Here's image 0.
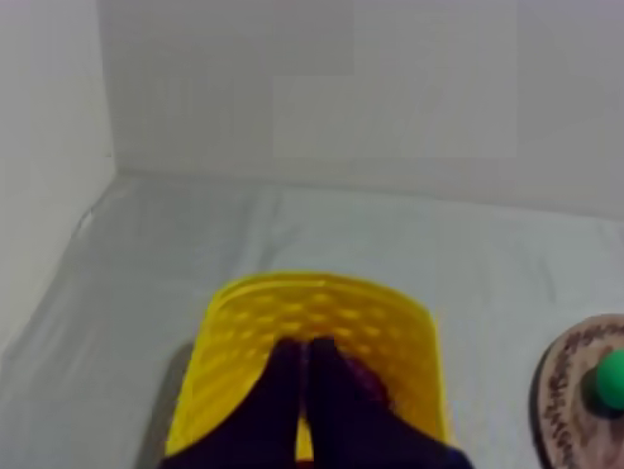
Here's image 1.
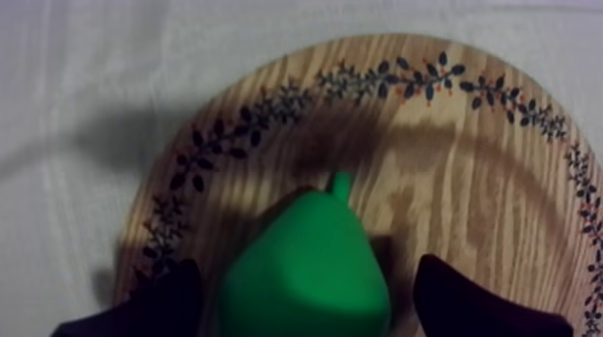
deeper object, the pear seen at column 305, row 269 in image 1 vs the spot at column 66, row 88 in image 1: the spot at column 66, row 88 in image 1
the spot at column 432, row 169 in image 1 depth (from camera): 18 centimeters
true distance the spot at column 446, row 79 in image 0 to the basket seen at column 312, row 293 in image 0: 38 centimeters
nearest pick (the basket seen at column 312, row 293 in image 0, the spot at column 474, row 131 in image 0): the basket seen at column 312, row 293 in image 0
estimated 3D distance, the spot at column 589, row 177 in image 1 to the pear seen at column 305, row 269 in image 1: 20 centimeters
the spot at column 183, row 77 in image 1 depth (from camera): 19 centimeters
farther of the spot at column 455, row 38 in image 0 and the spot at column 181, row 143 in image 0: the spot at column 181, row 143 in image 0
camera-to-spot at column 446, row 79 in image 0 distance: 64 centimeters
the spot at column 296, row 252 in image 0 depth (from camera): 63 centimeters
